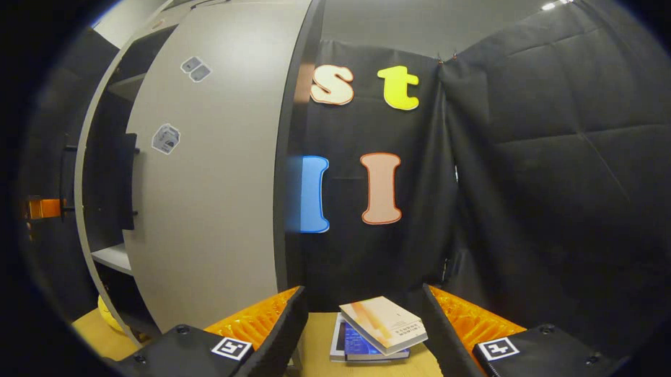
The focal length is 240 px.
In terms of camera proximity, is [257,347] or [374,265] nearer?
[257,347]

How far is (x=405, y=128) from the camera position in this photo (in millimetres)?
900

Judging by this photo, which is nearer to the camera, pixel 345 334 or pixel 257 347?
pixel 257 347

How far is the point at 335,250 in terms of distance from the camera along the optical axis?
2.763 feet

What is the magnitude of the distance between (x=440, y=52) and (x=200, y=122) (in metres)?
1.250

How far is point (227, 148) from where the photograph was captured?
28.3 centimetres

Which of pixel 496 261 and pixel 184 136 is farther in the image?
pixel 496 261

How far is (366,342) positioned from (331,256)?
0.408 meters

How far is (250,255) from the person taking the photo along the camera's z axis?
302 mm

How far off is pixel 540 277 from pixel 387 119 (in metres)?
0.854

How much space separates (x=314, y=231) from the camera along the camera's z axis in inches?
31.87

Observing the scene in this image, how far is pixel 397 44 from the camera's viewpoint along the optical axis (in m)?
0.953

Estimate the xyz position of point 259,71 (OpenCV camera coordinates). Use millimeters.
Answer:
(-120, -198, 290)

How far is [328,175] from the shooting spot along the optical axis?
2.770 ft

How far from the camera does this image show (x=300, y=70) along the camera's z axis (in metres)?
0.321

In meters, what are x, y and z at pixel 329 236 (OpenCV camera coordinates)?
(-0.025, 0.200, 0.839)

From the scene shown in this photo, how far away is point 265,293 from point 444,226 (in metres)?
0.761
